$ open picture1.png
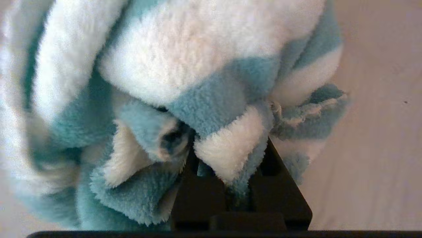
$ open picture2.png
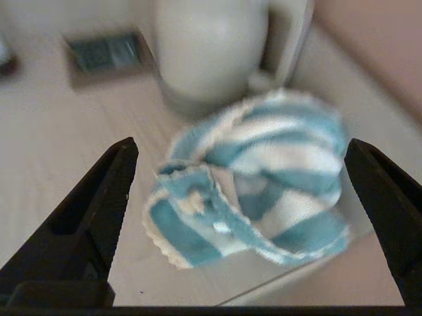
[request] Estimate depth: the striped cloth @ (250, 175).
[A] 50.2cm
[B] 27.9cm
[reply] B
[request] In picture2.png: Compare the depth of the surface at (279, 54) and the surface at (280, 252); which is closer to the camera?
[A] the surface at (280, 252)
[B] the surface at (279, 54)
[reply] A
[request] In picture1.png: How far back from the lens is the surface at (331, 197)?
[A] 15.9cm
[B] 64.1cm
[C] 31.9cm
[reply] A
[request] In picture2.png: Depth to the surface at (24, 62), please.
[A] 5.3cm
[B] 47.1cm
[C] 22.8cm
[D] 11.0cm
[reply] B
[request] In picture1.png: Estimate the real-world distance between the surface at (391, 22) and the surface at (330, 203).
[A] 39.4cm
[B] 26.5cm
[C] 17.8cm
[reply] C
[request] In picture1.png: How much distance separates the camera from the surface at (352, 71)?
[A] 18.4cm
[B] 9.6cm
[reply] A
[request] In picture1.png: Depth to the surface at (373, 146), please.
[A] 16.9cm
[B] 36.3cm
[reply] A
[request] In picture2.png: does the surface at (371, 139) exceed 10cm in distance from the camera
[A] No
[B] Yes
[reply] B
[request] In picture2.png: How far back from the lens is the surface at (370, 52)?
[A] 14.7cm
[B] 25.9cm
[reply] B
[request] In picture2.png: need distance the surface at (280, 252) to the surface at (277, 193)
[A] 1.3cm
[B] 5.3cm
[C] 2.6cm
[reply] B
